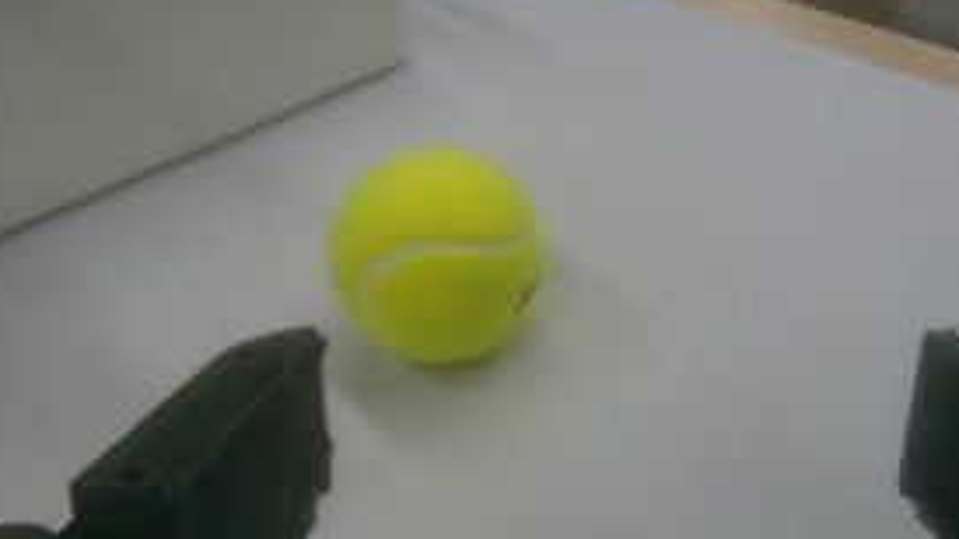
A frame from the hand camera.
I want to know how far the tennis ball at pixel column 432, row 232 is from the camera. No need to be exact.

roughly 21 cm

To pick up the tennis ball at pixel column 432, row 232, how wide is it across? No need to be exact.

roughly 6 cm

